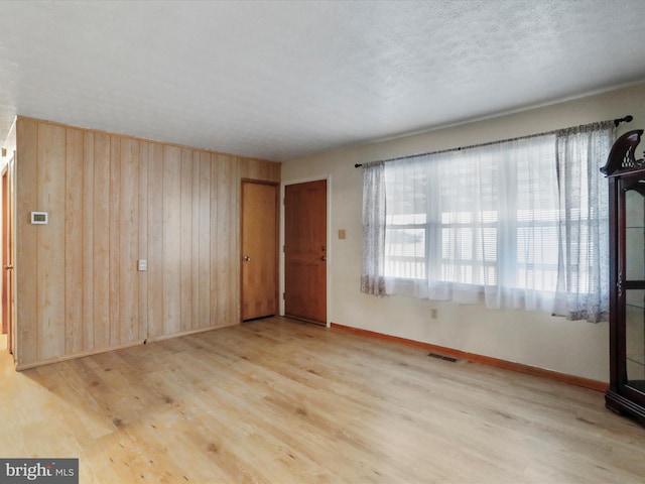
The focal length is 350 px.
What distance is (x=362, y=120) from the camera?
11.8 feet

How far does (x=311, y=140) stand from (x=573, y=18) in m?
2.90

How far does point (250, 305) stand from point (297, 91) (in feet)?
11.3

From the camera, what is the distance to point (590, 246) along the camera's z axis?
113 inches

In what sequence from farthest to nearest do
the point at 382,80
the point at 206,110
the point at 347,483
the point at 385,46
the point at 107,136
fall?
the point at 107,136
the point at 206,110
the point at 382,80
the point at 385,46
the point at 347,483

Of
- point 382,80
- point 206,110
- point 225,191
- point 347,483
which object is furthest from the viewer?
point 225,191

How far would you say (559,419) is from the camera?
2445mm

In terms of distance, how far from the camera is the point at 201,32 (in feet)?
6.57

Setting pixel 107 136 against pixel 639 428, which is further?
pixel 107 136

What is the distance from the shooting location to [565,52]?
88.4 inches

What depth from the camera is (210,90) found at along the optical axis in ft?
9.24

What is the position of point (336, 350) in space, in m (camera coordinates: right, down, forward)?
(0.16, 1.25, 3.98)

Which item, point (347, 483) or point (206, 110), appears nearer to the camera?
point (347, 483)

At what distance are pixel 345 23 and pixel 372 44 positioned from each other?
29 centimetres

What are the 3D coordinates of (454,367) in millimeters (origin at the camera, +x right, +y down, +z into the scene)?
(1312, 1251, 3453)

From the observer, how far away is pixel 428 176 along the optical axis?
3891 millimetres

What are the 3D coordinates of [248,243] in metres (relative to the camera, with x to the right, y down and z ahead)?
(-1.14, 0.02, 5.32)

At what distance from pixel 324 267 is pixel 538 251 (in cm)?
275

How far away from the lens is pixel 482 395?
2.83 meters

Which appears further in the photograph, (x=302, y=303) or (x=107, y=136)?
(x=302, y=303)

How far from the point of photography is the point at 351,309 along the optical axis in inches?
187

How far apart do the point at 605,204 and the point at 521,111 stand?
1.12 meters

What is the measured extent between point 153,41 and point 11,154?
9.10 ft
